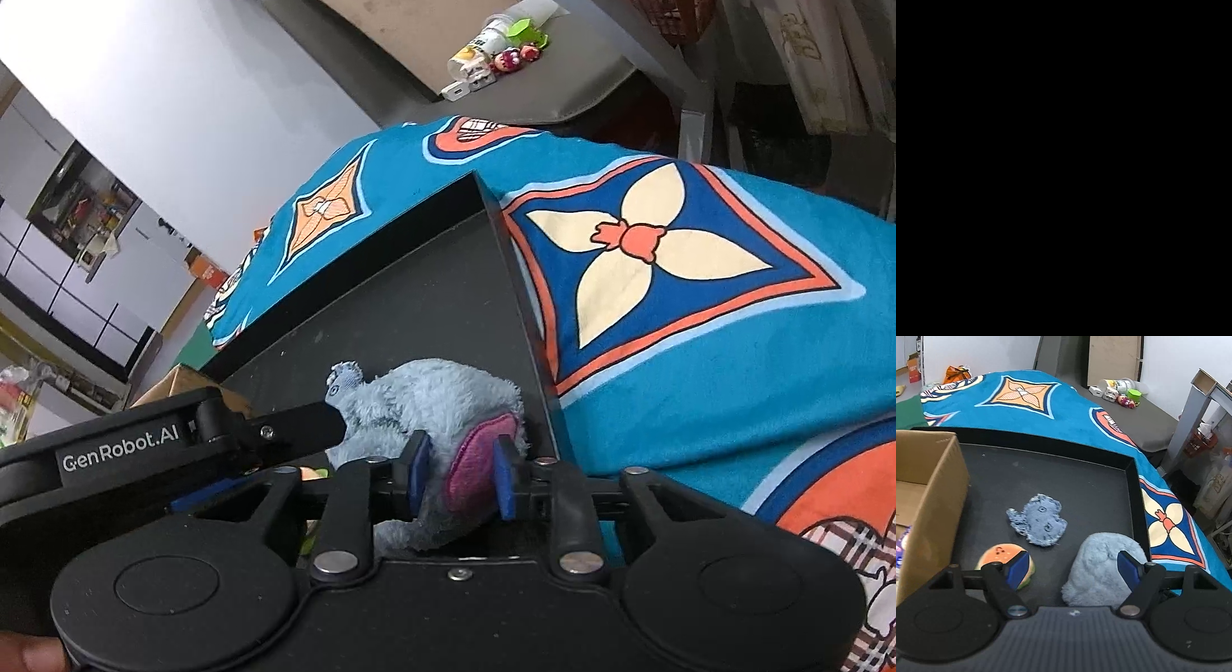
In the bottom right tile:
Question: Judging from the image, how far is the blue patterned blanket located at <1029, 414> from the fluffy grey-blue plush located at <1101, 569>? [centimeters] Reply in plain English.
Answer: Measured in 3D, the distance from the blue patterned blanket located at <1029, 414> to the fluffy grey-blue plush located at <1101, 569> is 34.2 cm.

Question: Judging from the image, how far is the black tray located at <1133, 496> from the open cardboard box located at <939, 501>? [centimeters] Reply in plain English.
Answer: Measured in 3D, the distance from the black tray located at <1133, 496> to the open cardboard box located at <939, 501> is 26.1 cm.

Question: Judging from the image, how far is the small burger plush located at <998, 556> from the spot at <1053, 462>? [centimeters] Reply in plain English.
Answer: Measured in 3D, the distance from the small burger plush located at <998, 556> to the spot at <1053, 462> is 17.7 cm.

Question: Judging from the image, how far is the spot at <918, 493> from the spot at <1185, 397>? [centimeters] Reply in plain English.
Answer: Measured in 3D, the distance from the spot at <918, 493> to the spot at <1185, 397> is 90.8 cm.

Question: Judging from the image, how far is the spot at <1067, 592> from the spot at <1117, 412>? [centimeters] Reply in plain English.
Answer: Measured in 3D, the distance from the spot at <1067, 592> to the spot at <1117, 412> is 55.2 cm.

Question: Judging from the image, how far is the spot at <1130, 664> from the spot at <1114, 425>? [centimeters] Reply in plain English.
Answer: Measured in 3D, the distance from the spot at <1130, 664> to the spot at <1114, 425> is 45.2 cm.

